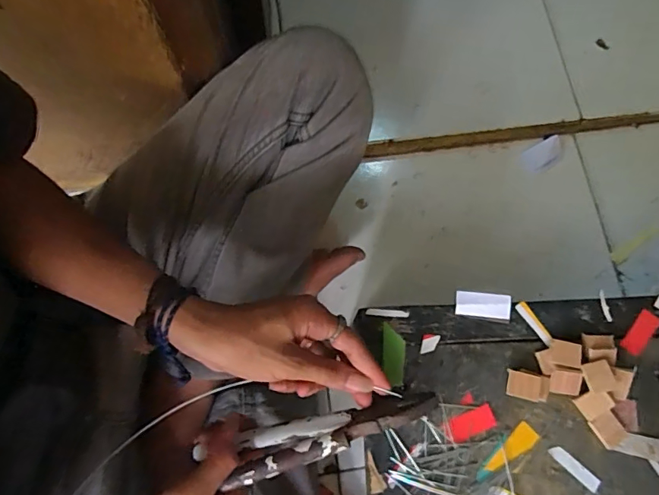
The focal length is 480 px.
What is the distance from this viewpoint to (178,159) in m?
0.46

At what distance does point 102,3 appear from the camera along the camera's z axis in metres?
0.36

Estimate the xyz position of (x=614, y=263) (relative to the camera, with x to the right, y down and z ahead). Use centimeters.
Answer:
(37.5, 2.0, 62.9)

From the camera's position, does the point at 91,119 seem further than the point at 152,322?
Yes

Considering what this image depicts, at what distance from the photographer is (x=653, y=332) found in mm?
402

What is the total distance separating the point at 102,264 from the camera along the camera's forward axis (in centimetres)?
35.6

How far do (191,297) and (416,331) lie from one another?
185 millimetres

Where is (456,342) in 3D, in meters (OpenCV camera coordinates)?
(0.106, 0.080, 0.399)

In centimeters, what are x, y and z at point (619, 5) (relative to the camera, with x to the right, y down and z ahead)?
(40.4, -33.7, 66.5)

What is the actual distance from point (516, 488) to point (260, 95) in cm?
38.0

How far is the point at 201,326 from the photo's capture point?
344 millimetres

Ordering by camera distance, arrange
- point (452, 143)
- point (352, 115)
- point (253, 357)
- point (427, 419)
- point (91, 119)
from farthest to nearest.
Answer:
point (452, 143) > point (91, 119) > point (352, 115) > point (427, 419) > point (253, 357)

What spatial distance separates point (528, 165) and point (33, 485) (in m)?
0.66

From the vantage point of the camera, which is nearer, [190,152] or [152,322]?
[152,322]

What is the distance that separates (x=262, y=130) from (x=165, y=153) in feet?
0.35

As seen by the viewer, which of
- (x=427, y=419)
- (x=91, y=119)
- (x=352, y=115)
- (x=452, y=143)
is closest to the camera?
(x=427, y=419)

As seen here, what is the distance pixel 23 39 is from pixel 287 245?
0.28 m

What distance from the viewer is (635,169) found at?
26.05 inches

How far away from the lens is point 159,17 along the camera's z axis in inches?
15.34

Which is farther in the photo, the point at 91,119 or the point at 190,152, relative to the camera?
the point at 91,119

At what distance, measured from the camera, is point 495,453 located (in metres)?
0.38

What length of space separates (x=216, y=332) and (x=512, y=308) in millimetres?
245

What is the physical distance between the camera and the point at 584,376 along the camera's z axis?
38.2 cm
